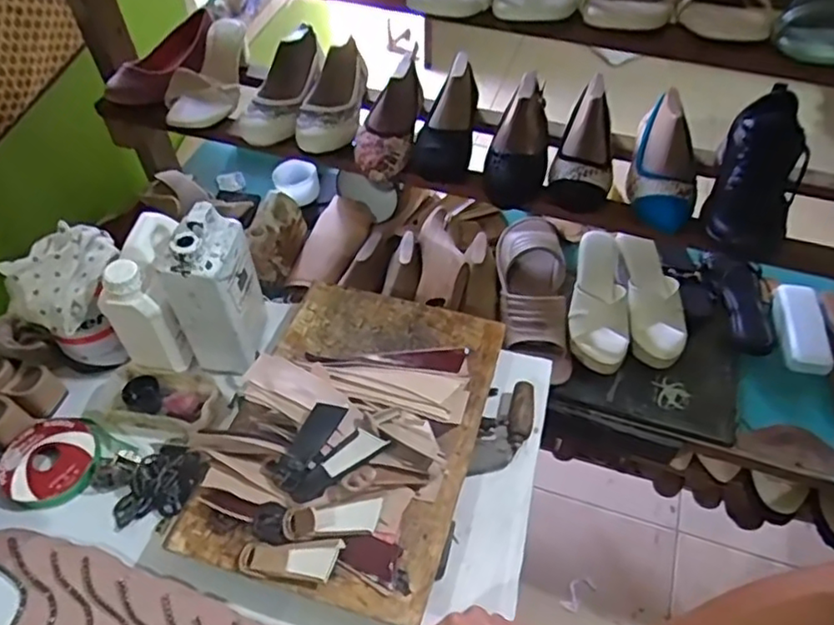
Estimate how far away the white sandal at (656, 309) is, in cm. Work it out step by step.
Edges: (644, 238), (663, 368)
Actual size across the line of sight ≈ 19.9 cm
Size in the image = √((663 − 644)² + (368 − 238)²) = 131 px
Focal length ≈ 640 px
Distance from the camera = focal length × actual size / size in the image = 640 × 19.9 / 131 = 97.2 cm
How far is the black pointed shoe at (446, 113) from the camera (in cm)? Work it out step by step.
Edges: (463, 52), (432, 181)
Actual size across the line of sight ≈ 18.4 cm
Size in the image = √((463 − 432)² + (181 − 52)²) = 133 px
Distance from the camera = focal length × actual size / size in the image = 640 × 18.4 / 133 = 88.5 cm
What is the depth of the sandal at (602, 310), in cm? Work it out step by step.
Edges: (594, 230), (600, 373)
Actual size across the line of sight ≈ 21.6 cm
Size in the image = √((600 − 594)² + (373 − 230)²) = 143 px
Distance from the camera = focal length × actual size / size in the image = 640 × 21.6 / 143 = 96.7 cm
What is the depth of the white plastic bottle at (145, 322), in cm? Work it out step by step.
Edges: (118, 258), (176, 371)
Actual size across the line of sight ≈ 14.3 cm
Size in the image = √((176 − 118)² + (371 − 258)²) = 127 px
Distance from the camera = focal length × actual size / size in the image = 640 × 14.3 / 127 = 72.1 cm
